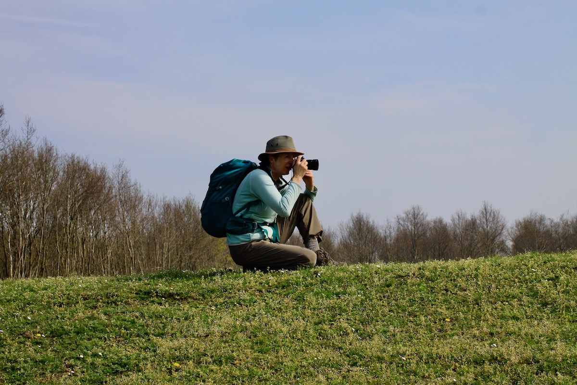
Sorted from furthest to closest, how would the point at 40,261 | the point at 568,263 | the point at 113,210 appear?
1. the point at 113,210
2. the point at 40,261
3. the point at 568,263

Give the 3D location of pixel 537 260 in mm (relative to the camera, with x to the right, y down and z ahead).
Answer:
(5289, 1446, 11797)

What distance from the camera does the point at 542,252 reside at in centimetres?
1299

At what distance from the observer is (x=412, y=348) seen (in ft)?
27.2

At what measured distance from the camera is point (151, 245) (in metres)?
69.2

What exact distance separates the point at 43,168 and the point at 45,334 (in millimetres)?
41461

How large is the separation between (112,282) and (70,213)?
136 feet

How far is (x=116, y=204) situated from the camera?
5828 cm

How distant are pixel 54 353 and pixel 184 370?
2.09m

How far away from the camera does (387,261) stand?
43.2ft

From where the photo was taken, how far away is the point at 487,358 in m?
7.80

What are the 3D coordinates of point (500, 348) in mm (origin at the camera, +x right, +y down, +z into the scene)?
(3054, 2245, 7984)

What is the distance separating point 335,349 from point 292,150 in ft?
14.1

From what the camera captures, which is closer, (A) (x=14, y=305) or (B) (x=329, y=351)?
(B) (x=329, y=351)

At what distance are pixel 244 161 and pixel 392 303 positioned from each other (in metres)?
4.17

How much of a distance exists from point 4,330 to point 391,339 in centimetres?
628

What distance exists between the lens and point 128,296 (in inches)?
414

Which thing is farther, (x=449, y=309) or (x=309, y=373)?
(x=449, y=309)

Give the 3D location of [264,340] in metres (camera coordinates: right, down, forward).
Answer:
(-0.38, 2.31, 8.66)

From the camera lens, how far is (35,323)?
9.37 metres

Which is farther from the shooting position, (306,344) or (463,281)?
(463,281)

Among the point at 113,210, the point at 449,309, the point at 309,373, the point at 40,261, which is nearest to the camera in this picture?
the point at 309,373

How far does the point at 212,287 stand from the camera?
10859 millimetres
